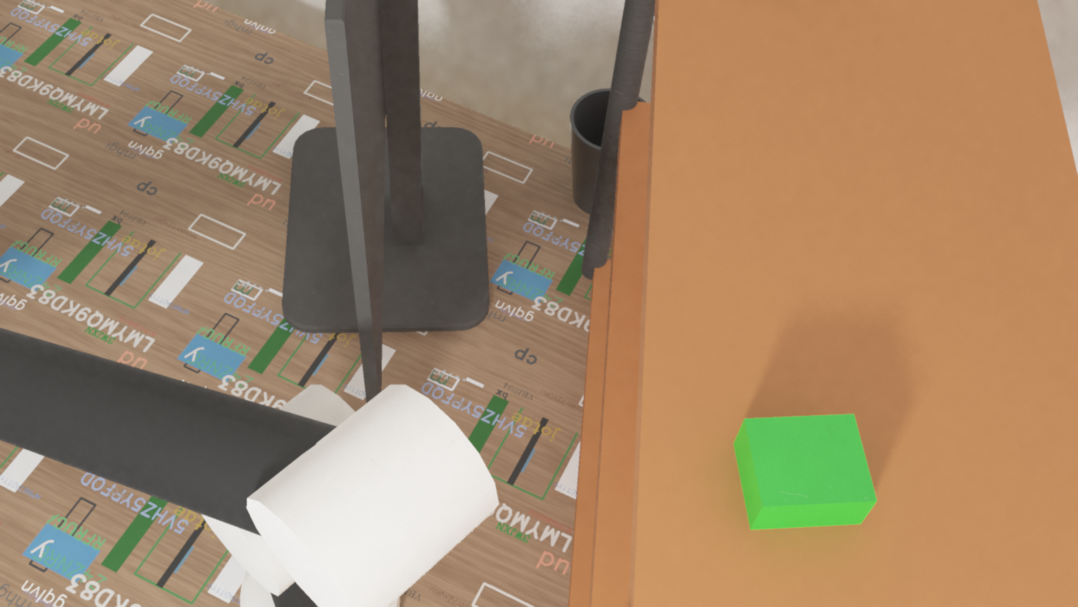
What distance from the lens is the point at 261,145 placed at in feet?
3.48

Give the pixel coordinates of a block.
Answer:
(803, 471)

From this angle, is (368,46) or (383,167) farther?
(383,167)

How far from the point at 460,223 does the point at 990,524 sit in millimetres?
627

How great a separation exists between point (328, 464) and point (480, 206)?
20.44 inches

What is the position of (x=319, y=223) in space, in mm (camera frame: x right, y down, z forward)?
(-188, -69, 1003)

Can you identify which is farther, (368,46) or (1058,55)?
(1058,55)

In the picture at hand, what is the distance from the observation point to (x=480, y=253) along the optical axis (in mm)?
996

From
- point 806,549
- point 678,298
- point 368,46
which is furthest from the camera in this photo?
point 368,46

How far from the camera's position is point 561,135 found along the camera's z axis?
1.22 meters

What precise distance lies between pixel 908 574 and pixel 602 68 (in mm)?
760

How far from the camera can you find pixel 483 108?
1.25m

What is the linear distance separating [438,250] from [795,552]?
23.49 inches

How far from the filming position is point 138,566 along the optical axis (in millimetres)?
832

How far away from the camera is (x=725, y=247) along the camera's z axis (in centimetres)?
52.5

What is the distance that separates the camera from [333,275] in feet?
3.19

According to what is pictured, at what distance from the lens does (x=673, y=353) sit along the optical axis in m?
0.49

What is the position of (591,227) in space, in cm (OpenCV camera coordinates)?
(4.3, -6.1, 94.7)
